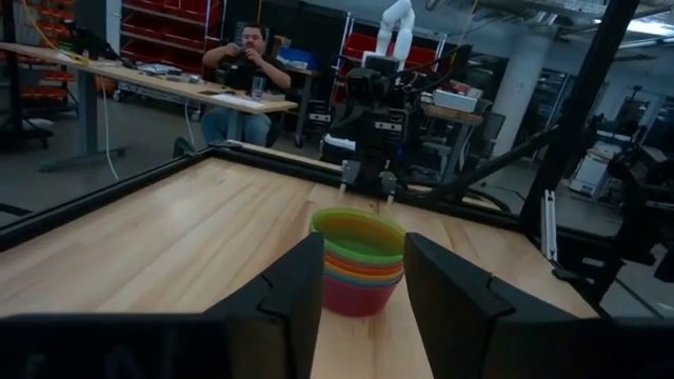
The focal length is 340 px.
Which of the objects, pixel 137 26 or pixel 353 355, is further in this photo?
pixel 137 26

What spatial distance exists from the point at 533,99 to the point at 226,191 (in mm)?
5162

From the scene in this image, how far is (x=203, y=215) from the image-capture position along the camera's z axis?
512 mm

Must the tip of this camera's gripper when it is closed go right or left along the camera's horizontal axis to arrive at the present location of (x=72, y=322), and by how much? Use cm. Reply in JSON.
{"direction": "left", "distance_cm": 3.8}

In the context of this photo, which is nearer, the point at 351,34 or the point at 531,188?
the point at 531,188

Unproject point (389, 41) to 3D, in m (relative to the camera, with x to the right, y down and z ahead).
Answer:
(0.353, -1.071, 2.407)

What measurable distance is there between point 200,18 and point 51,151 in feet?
7.454

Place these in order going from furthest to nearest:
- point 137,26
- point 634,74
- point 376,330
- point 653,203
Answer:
1. point 634,74
2. point 137,26
3. point 653,203
4. point 376,330

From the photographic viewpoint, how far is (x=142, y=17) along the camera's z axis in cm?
400.9

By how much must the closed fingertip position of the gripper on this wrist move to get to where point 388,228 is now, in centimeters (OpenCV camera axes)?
(5.0, 2.6, 31.5)

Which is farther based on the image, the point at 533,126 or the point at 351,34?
the point at 533,126

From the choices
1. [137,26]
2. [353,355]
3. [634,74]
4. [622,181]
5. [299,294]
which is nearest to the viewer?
[299,294]

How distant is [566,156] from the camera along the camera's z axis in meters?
0.712

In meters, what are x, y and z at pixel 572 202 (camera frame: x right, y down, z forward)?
(2.843, 0.121, 4.122)

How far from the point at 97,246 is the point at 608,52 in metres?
0.888

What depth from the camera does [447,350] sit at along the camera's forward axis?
0.077m

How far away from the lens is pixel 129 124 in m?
3.747

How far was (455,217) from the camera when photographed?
0.771 m

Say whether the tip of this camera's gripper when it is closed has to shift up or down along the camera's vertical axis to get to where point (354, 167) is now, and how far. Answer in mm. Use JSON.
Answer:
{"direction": "up", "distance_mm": 74}

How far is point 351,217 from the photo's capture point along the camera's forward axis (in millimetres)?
436

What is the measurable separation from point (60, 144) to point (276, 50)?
92.67 inches

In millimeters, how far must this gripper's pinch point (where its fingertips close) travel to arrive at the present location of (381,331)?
284

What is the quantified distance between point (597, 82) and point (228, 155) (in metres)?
0.788

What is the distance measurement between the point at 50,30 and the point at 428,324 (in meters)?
3.545

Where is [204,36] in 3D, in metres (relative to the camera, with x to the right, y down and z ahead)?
(-1.582, -1.841, 3.984)

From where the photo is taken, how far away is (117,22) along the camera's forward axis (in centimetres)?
389.8

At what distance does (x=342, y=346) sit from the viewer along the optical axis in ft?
1.073
